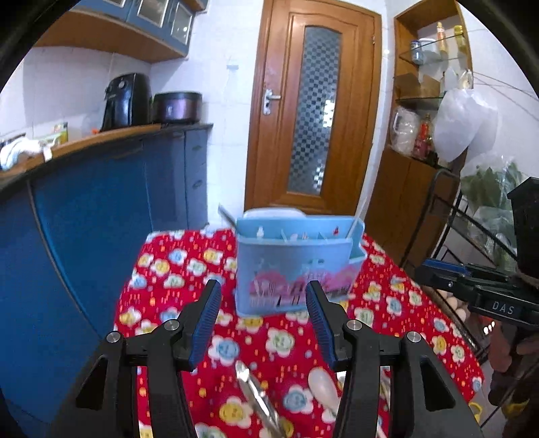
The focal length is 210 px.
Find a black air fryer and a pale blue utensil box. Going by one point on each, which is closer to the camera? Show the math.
Black air fryer: pixel (128, 95), depth ≈ 61.0 cm
Pale blue utensil box: pixel (296, 251), depth ≈ 24.4 cm
Compare the depths: 24.4 < 61.0
Answer: pale blue utensil box
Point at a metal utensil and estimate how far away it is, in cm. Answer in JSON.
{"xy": [257, 397], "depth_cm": 18.4}
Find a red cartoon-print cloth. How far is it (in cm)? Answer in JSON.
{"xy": [279, 348], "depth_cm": 24.5}
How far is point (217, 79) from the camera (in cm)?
110.8
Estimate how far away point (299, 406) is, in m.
0.17
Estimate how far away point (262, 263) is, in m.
0.25
